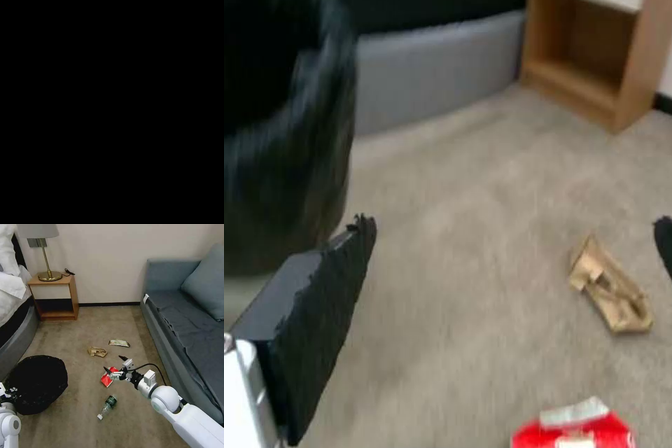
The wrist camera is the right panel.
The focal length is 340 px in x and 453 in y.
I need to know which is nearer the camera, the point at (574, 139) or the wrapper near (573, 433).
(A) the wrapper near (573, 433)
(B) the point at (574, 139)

A

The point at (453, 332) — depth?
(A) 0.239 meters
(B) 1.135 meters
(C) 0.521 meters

C

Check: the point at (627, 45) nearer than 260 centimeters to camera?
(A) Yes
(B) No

A

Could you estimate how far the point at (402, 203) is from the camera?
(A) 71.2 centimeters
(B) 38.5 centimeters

A

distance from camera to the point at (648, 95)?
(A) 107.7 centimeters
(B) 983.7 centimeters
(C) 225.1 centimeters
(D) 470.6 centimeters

A

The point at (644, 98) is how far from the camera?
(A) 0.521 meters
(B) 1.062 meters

B

